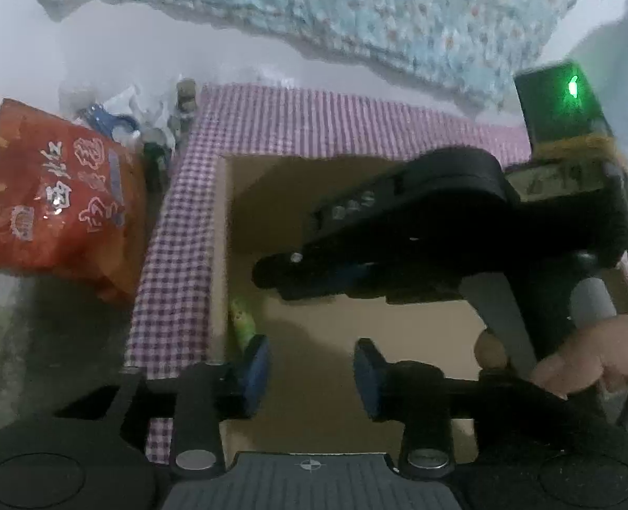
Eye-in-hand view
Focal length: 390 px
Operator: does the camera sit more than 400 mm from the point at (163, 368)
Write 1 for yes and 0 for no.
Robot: 0
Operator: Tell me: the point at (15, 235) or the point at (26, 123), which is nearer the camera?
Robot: The point at (15, 235) is in front.
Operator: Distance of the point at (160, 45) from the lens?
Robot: It's about 781 mm away.
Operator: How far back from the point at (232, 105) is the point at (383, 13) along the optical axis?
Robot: 321 mm behind.
